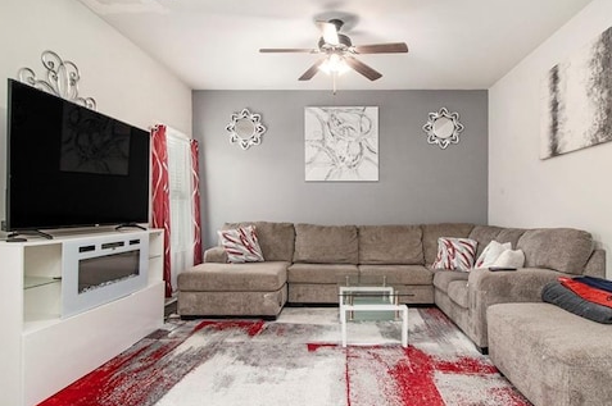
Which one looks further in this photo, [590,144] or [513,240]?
[513,240]

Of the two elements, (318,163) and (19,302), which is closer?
(19,302)

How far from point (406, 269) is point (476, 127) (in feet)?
7.28

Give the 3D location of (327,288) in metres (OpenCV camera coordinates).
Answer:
(0.24, 0.93, 4.30)

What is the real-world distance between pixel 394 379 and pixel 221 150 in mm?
3861

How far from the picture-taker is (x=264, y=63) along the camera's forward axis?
4.33m

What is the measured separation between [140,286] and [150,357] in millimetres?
636

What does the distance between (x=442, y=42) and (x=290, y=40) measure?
1.38 meters

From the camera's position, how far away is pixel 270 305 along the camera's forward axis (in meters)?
3.80

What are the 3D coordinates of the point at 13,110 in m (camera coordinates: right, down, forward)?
(-1.53, -0.48, 2.27)

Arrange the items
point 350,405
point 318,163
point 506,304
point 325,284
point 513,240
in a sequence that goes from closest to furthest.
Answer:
point 350,405 → point 506,304 → point 513,240 → point 325,284 → point 318,163

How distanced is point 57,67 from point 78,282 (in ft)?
4.98

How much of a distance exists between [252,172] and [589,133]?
3735 mm

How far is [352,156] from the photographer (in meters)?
5.26

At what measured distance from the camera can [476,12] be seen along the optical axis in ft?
10.2

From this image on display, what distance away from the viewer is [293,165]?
532 cm

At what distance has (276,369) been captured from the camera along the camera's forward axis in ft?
8.50

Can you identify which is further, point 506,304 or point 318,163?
point 318,163

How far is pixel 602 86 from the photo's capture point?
9.11ft

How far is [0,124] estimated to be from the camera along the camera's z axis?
249 cm

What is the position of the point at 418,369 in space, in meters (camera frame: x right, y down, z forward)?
(0.74, 1.09, 2.51)

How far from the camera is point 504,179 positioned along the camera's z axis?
181 inches

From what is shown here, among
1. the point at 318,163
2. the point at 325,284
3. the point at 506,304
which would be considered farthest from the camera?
the point at 318,163
